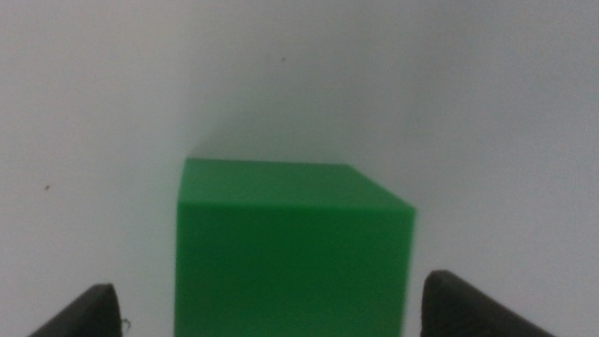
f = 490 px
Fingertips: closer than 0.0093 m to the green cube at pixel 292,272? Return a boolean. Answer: false
